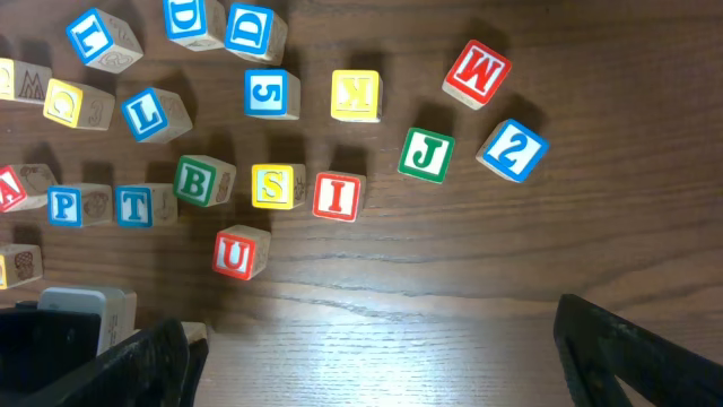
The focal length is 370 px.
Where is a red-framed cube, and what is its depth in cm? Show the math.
Pixel: (340, 188)
Edges: (314, 192), (362, 199)
Apparent span = √((362 − 314)² + (199 − 192)²) = 49 px
Real span ≈ 3.3 cm
Depth = focal length × real span / apparent span = 370 × 3.3 / 49 = 24.9 cm
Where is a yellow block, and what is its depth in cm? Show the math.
Pixel: (63, 97)
Edges: (59, 123), (67, 84)
Apparent span = √((67 − 59)² + (123 − 84)²) = 40 px
Real span ≈ 3.0 cm
Depth = focal length × real span / apparent span = 370 × 3.0 / 40 = 27.8 cm
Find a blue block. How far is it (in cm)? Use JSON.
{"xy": [88, 34], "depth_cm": 26.1}
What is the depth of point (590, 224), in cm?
25.1
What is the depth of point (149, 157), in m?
0.298
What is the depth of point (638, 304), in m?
0.252
